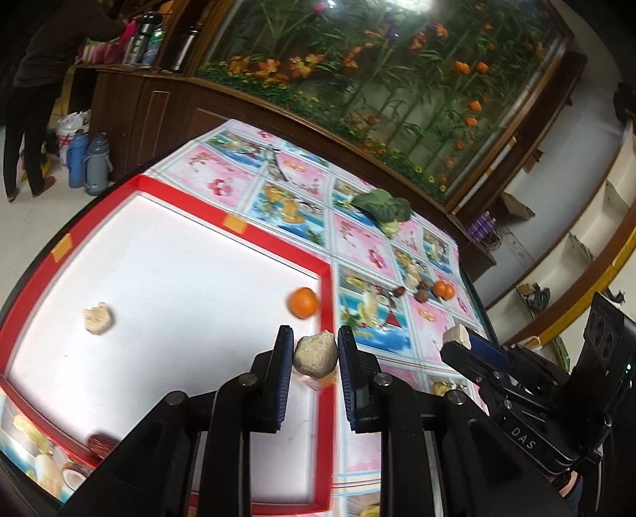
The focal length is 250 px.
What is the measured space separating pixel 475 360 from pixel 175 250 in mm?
268

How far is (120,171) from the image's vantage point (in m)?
0.991

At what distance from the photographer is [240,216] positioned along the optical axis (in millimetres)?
302

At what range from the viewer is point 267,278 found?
24.9cm

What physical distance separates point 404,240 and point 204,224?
449mm

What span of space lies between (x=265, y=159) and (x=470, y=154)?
1363 mm

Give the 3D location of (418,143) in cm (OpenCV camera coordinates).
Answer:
(59.4, -72.0, 118.5)

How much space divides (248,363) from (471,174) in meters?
1.579

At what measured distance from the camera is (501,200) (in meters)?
1.253

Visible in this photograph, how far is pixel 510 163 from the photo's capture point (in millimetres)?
1117

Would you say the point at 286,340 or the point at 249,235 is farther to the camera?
the point at 249,235

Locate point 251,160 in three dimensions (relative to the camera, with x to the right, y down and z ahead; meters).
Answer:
(-0.122, -0.209, 0.425)

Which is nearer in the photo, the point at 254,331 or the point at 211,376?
the point at 211,376

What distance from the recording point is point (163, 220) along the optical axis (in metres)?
0.217

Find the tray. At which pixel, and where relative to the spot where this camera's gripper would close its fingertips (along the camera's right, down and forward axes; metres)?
(247, 235), offset (-0.073, -0.072, 0.126)

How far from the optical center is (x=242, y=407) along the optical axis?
6.2cm

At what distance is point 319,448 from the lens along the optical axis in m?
0.150

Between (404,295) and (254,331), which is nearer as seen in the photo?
(254,331)
